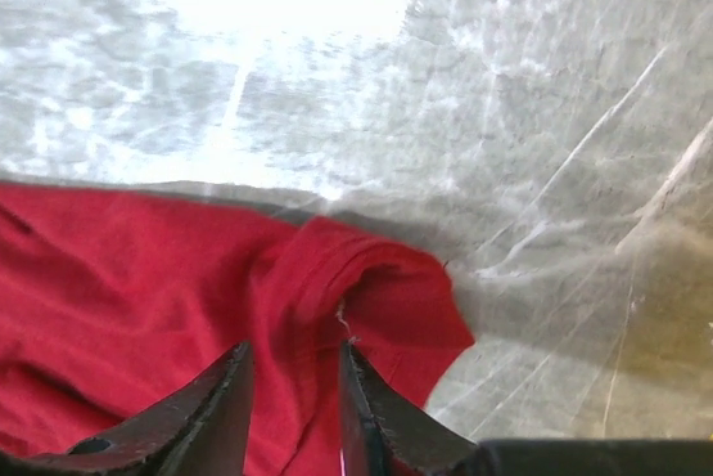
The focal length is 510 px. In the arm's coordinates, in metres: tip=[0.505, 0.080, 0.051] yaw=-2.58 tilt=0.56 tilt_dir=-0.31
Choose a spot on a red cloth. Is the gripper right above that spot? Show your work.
Red cloth: pixel (52, 309)
Spot straight below the gripper: (316, 325)
Error right in the picture ≈ -0.119 m
Error up in the picture ≈ -0.016 m (measured in the arm's xy plane; from this camera angle, the point appears above the landing spot)
Picture right, in the arm's axes = (cos(yaw), sin(yaw)) = (cos(-2.58), sin(-2.58)) = (-0.846, -0.533)
Picture up, in the arm's axes = (-sin(yaw), cos(yaw)) = (0.533, -0.846)
Move = error right · picture right + error up · picture up = -0.119 · (-0.846, -0.533) + (-0.016) · (0.533, -0.846) = (0.092, 0.077) m
New position = tip + move = (0.505, 0.080) + (0.092, 0.077) = (0.597, 0.157) m
Length of the move = √(0.092² + 0.077²) = 0.120 m
Lined up (within 0.02 m)? 0.120 ≥ 0.02, so no
